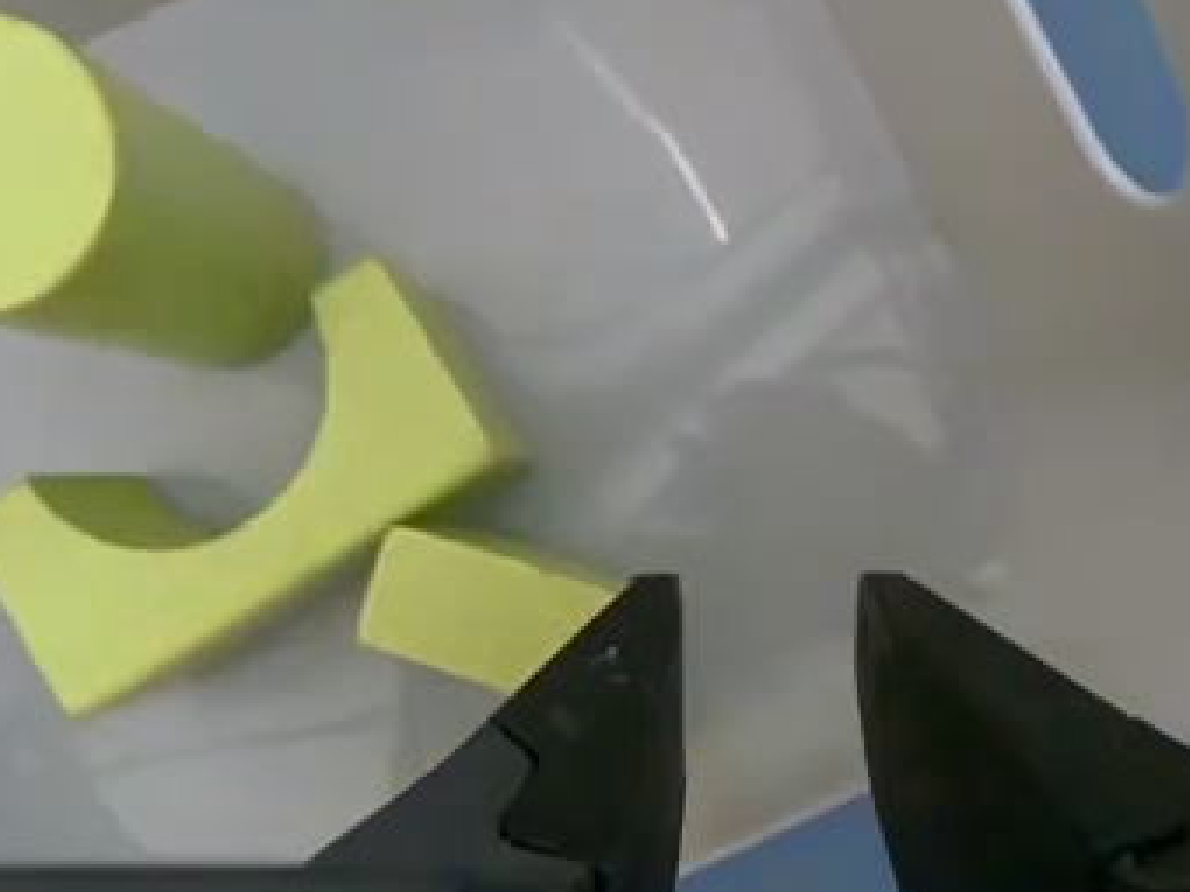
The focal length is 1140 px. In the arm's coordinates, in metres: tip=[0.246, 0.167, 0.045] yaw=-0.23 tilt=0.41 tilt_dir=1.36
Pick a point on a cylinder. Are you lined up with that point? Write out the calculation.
Cylinder: pixel (22, 183)
Where the gripper would land: (735, 593)
Offset right in the picture ~ -0.075 m
Offset up in the picture ~ 0.045 m
Picture right, in the arm's axes = (cos(yaw), sin(yaw)) = (cos(-0.23), sin(-0.23)) = (0.974, -0.228)
Picture up, in the arm's axes = (-sin(yaw), cos(yaw)) = (0.228, 0.974)
Move = offset right * picture right + offset up * picture up = -0.075 * (0.974, -0.228) + 0.045 * (0.228, 0.974) = (-0.063, 0.061) m
Target = tip + move = (0.246, 0.167) + (-0.063, 0.061) = (0.183, 0.228) m
Distance to move = sqrt((-0.063)**2 + 0.061**2) = 0.088 m
Lined up (within 0.02 m)? 0.088 >= 0.02, so no
